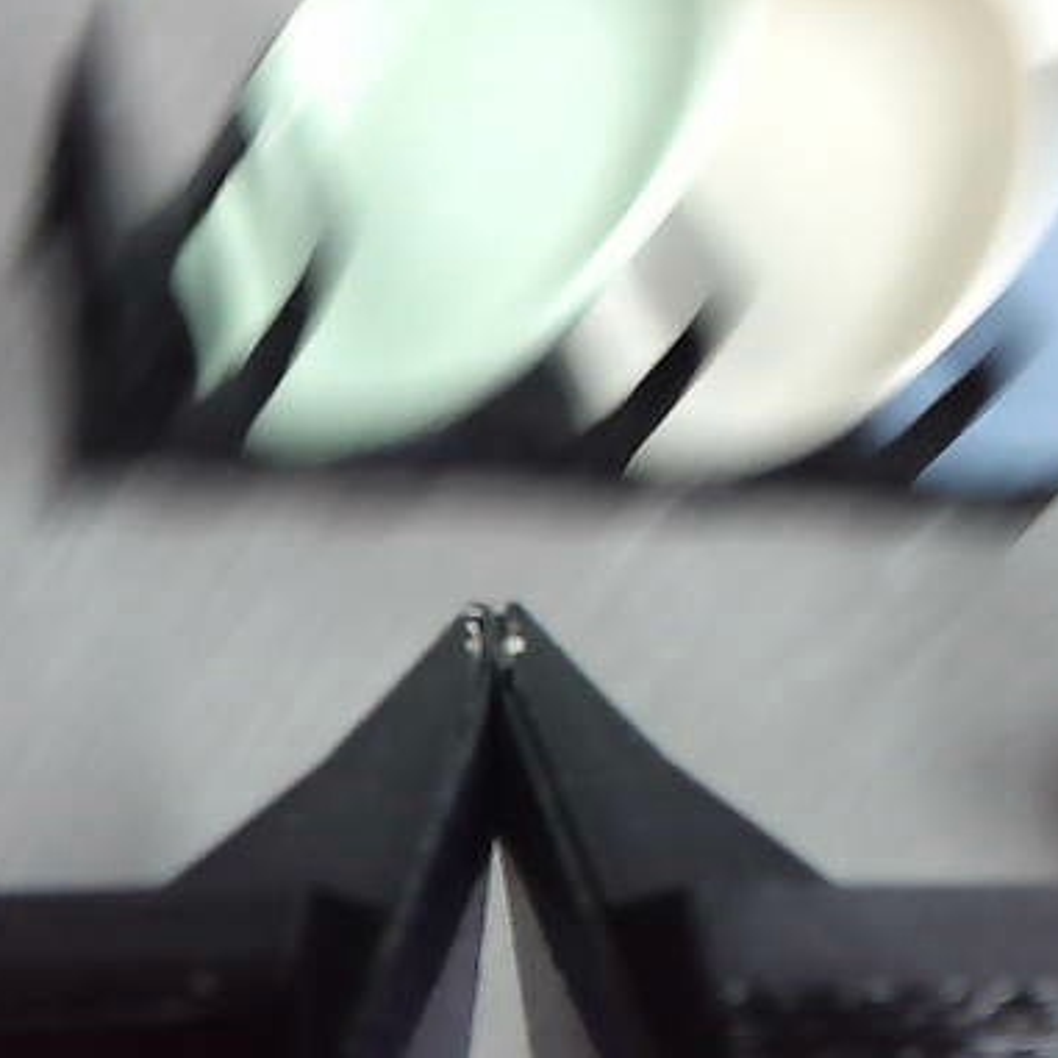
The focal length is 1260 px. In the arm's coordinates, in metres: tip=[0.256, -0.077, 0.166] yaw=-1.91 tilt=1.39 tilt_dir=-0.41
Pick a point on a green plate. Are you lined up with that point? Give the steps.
Green plate: at (473, 143)
Spot straight below the gripper: below the image
Offset right in the image: about 0.010 m
Offset up in the image: about 0.261 m
Image right, in the arm's axes = (cos(yaw), sin(yaw)) = (cos(-1.91), sin(-1.91)) = (-0.333, -0.943)
Image up, in the arm's axes = (-sin(yaw), cos(yaw)) = (0.943, -0.333)
Move = offset right * image right + offset up * image up = 0.010 * (-0.333, -0.943) + 0.261 * (0.943, -0.333) = (0.243, -0.096) m
Target = tip + move = (0.256, -0.077) + (0.243, -0.096) = (0.499, -0.173) m
Distance to move = sqrt(0.243^2 + (-0.096)^2) = 0.261 m
Lined up (within 0.02 m)? 0.261 >= 0.02, so no
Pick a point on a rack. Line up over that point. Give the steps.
Rack: at (143, 340)
Spot straight below the gripper: below the image
Offset right in the image: about -0.062 m
Offset up in the image: about 0.205 m
Image right, in the arm's axes = (cos(yaw), sin(yaw)) = (cos(-1.91), sin(-1.91)) = (-0.333, -0.943)
Image up, in the arm's axes = (-sin(yaw), cos(yaw)) = (0.943, -0.333)
Move = offset right * image right + offset up * image up = -0.062 * (-0.333, -0.943) + 0.205 * (0.943, -0.333) = (0.214, -0.010) m
Target = tip + move = (0.256, -0.077) + (0.214, -0.010) = (0.470, -0.087) m
Distance to move = sqrt(0.214^2 + (-0.010)^2) = 0.214 m
Already lined up (within 0.02 m)? 0.214 >= 0.02, so no
